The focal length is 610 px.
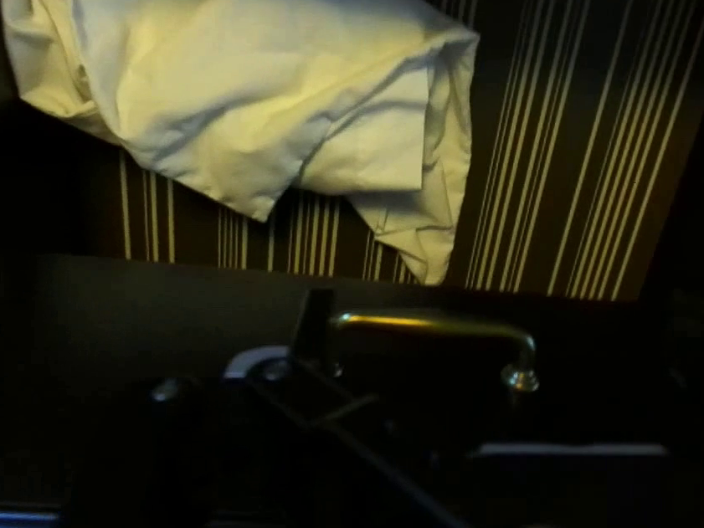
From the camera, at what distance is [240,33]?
1.395 feet

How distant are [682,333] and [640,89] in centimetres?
45.2

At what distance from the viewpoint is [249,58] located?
430 mm

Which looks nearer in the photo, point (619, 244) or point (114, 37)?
point (114, 37)

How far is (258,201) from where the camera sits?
0.48 meters

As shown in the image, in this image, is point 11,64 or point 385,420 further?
point 11,64

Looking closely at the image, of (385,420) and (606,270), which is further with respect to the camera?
(606,270)

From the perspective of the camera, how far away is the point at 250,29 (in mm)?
426

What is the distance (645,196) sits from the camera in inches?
22.67

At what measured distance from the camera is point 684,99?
1.742 ft

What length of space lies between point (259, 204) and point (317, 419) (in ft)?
1.30

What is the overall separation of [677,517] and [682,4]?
0.53 m

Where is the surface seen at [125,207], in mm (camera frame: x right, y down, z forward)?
(-201, -50, 557)

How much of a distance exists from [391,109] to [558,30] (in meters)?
0.17

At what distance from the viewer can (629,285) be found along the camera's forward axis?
62.5cm

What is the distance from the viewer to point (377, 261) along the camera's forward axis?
0.59 metres

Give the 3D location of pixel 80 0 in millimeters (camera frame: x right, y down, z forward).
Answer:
(-175, -171, 404)
